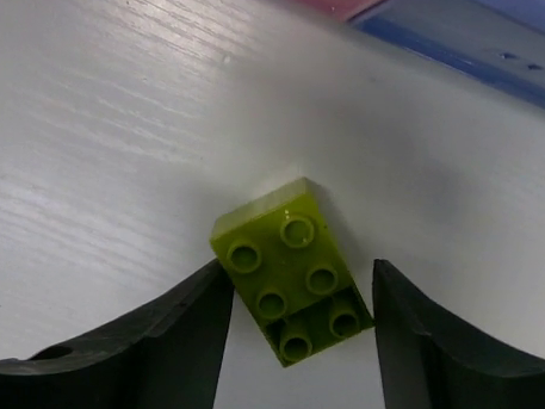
<question>Which is closer: the spot at (451, 298), the spot at (221, 5)?</question>
<answer>The spot at (221, 5)</answer>
<question>Distance, the lime green lego located at (291, 278) to the spot at (16, 272)? [m]</question>
<answer>0.088 metres</answer>
<question>Please tell me the depth of the lime green lego located at (291, 278) as seen from the camera. [m]</question>
<answer>0.131 metres</answer>
<question>Can you tell how much farther the camera is from the spot at (72, 72) than from the spot at (203, 310)? [m]</question>
<answer>0.023 metres</answer>
<question>Please determine how far apart the spot at (221, 5) and the spot at (260, 98) are. [m]</question>
<answer>0.027 metres</answer>
<question>What's the depth of the spot at (237, 59) in this frame? [m]</question>
<answer>0.135 metres</answer>
<question>Need depth of the spot at (260, 98) from the camera. [m]</question>
<answer>0.138 metres</answer>
